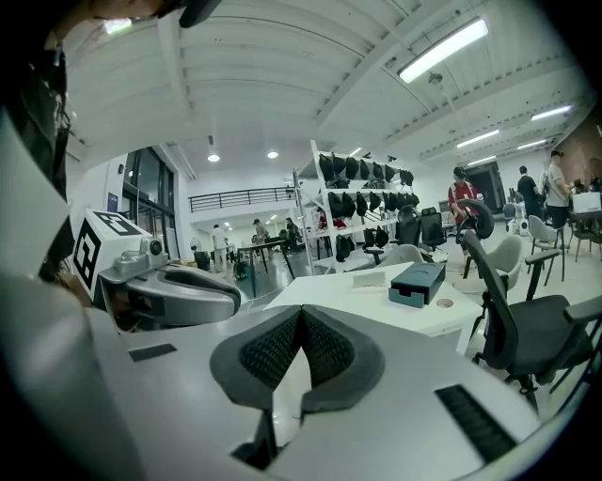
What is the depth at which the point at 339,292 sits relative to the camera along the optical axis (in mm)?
657

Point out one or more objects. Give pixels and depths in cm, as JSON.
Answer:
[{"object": "case", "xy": [419, 282], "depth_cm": 41.1}]

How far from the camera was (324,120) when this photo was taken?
1.89 metres

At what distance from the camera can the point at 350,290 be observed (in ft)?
2.12

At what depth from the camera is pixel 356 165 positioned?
1.45m

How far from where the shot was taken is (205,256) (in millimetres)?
5684

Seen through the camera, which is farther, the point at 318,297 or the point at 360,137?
the point at 360,137

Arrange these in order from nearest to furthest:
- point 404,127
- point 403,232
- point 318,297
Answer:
1. point 318,297
2. point 403,232
3. point 404,127

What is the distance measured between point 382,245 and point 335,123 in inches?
90.38

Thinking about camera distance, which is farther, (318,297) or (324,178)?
(324,178)

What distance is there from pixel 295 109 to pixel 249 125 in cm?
77.5

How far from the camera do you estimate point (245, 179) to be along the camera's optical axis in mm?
6808

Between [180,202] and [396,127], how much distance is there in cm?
827.0

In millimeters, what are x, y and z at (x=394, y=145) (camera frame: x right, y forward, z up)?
(2315, 2840, 2295)

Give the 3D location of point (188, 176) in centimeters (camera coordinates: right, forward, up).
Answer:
(-613.6, 615.1, 326.4)

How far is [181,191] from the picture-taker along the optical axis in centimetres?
541.9

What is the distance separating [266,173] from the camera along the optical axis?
7.03 m

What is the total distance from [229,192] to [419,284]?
25.750ft
